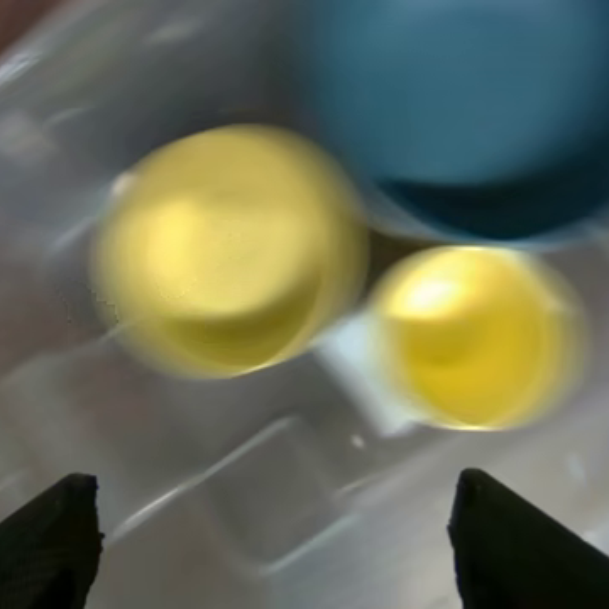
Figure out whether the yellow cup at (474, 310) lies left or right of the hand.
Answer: Right
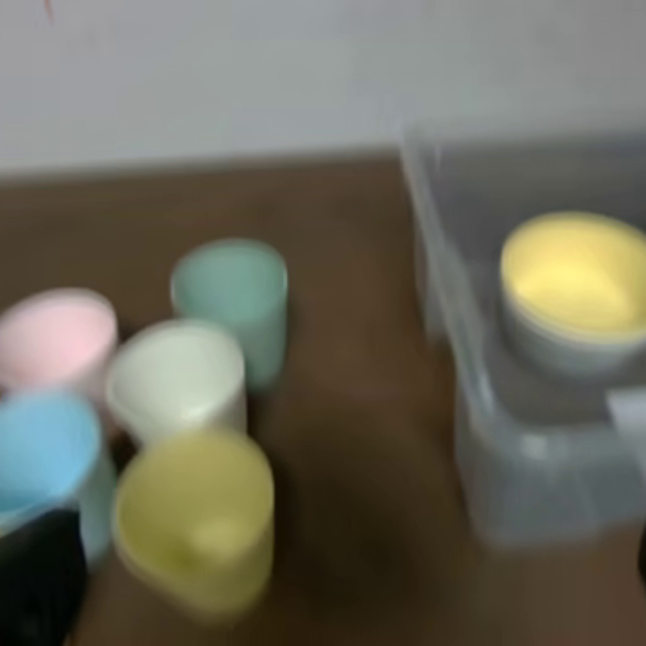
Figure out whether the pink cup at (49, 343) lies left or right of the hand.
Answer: Left
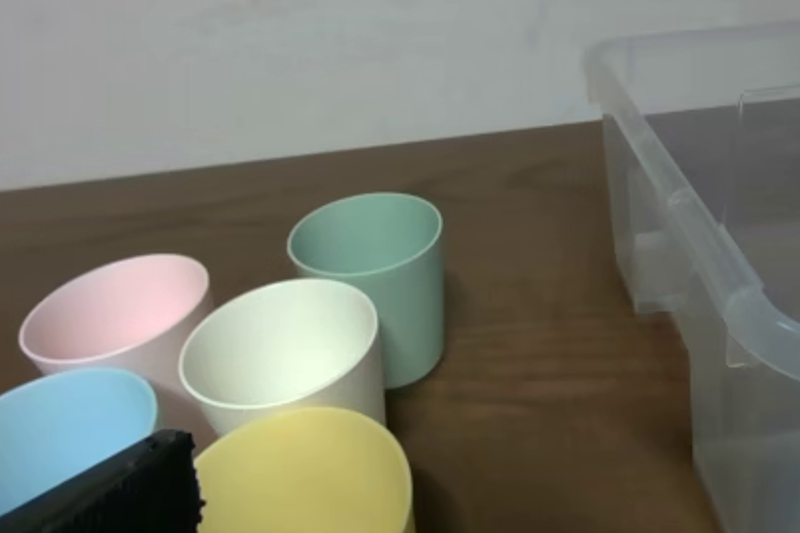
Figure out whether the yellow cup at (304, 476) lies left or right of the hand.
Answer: Left
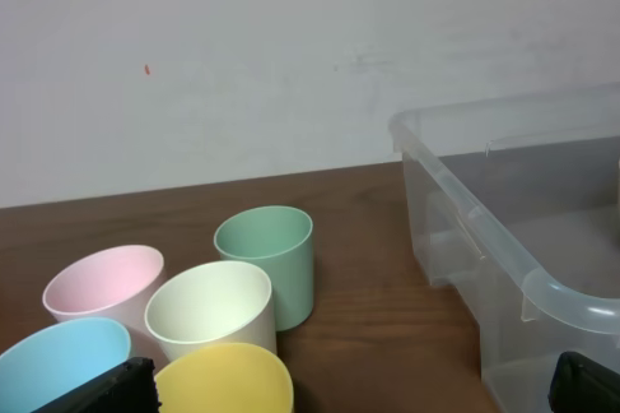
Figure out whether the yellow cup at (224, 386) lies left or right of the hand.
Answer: Left
